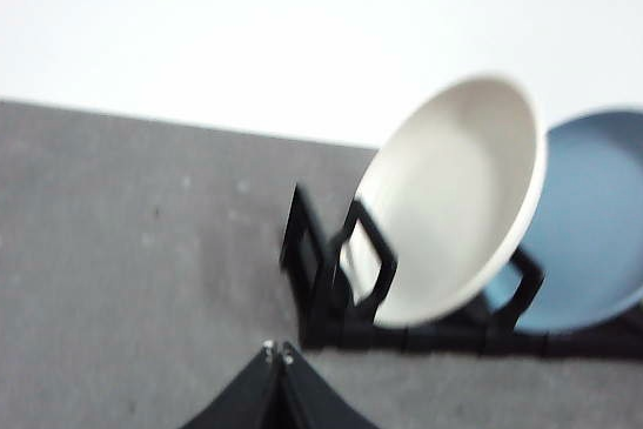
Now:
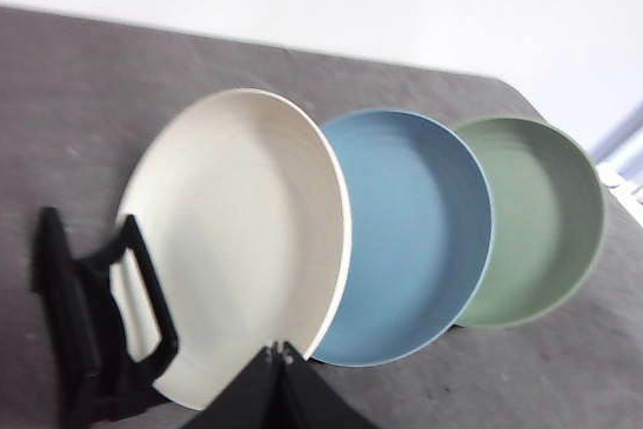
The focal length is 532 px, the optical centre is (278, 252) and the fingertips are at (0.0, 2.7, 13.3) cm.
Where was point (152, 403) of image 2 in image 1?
[372, 336]
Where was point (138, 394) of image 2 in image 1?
[362, 328]
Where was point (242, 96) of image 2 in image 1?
[460, 86]
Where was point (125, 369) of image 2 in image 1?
[349, 311]
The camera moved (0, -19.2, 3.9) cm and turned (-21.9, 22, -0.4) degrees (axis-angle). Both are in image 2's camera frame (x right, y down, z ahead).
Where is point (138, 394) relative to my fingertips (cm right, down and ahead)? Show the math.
Match in image 1: (362, 328)
Lens distortion: small
Without the rotation = (362, 328) rotated by (21.9, -22, 0.4) degrees = (152, 118)
Parallax in y = 118 - 394 = -276 px
Pixels from centre = 118 - 252 = -134 px
Depth = (focal length * move down - pixels from centre * move ahead) / parallax = (532 * (-19.2) - (-134) * 3.9) / (-276) = (-10214.4 - (-522.6)) / (-276) = -9691.8 / (-276) = 35.1 cm
Right of the camera = (x - centre x) * depth / focal length = (138 - 278) * 35.1 / 532 = -9.2 cm
Down from the camera = (y - centre y) * depth / focal length = (394 - 252) * 35.1 / 532 = 9.4 cm
Offset = (right, down, depth) - fingertips = (-9.2, 9.4, 35.1) - (0.0, 2.7, 13.3) = (-9.2, 6.7, 21.8) cm
If I closed now, would that point be between the fingertips? no
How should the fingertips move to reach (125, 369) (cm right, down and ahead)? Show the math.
Match in image 1: (349, 311)
Lens distortion: small
Without the rotation = (349, 311) rotated by (21.9, -22, 0.4) degrees = (138, 100)
Parallax in y = 100 - 369 = -269 px
Pixels from centre = 100 - 252 = -152 px
Depth = (focal length * move down - pixels from centre * move ahead) / parallax = (532 * (-19.2) - (-152) * 3.9) / (-269) = (-10214.4 - (-592.8)) / (-269) = -9621.6 / (-269) = 35.8 cm
Right of the camera = (x - centre x) * depth / focal length = (125 - 278) * 35.8 / 532 = -10.3 cm
Down from the camera = (y - centre y) * depth / focal length = (369 - 252) * 35.8 / 532 = 7.9 cm
Offset = (right, down, depth) - fingertips = (-10.3, 7.9, 35.8) - (0.0, 2.7, 13.3) = (-10.3, 5.2, 22.5) cm
If I closed now, would that point be between the fingertips? no
